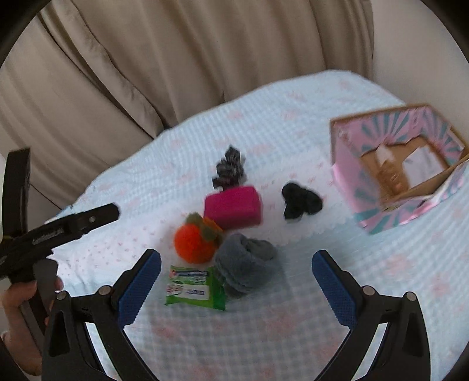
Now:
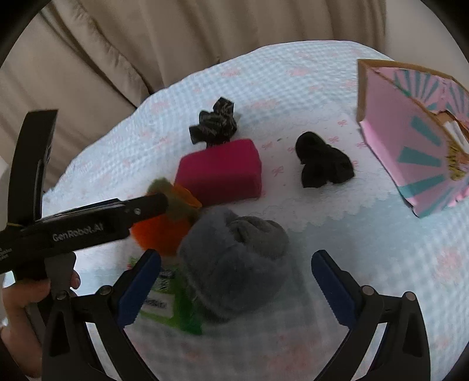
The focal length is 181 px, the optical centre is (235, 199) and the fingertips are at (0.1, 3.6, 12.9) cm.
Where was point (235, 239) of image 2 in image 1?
[246, 250]
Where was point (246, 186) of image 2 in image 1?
[250, 218]
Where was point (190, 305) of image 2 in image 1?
[219, 291]
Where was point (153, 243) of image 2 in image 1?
[193, 255]
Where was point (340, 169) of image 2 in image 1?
[311, 205]
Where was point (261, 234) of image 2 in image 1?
[259, 248]
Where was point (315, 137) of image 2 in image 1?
[294, 186]
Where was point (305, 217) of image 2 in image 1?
[288, 237]
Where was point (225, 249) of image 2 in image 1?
[241, 256]
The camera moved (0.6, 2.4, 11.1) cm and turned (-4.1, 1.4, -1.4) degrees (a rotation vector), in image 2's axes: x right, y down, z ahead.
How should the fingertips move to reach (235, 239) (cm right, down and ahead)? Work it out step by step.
Same point in image 1: (246, 250)
Lens distortion: small
With the camera's turn undone = (246, 250) rotated by (4.1, -1.4, 1.4) degrees = (240, 236)
Parallax in x = 240 − 235 = 5 px, too small to triangulate
Depth ≈ 11.9 cm
Right of the camera = (x − centre x) × depth ÷ focal length = (235 − 235) × 11.9 ÷ 181 = 0.0 cm
Down from the camera = (y − centre y) × depth ÷ focal length = (239 − 199) × 11.9 ÷ 181 = 2.6 cm
Offset = (right, down, depth) − fingertips = (0.0, 2.6, 11.9) − (0.1, 3.6, 12.9) = (-0.1, -1.0, -1.0) cm
Would closing now pinch that exact spot? maybe
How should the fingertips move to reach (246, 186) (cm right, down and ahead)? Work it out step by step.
Same point in image 1: (250, 218)
Lens distortion: too large to triangulate
Depth ≈ 17.9 cm
Right of the camera = (x − centre x) × depth ÷ focal length = (246 − 235) × 17.9 ÷ 181 = 1.1 cm
Down from the camera = (y − centre y) × depth ÷ focal length = (186 − 199) × 17.9 ÷ 181 = -1.3 cm
Offset = (right, down, depth) − fingertips = (1.1, -1.3, 17.9) − (0.1, 3.6, 12.9) = (1.0, -4.9, 5.0) cm
Would closing now pinch that exact spot? no
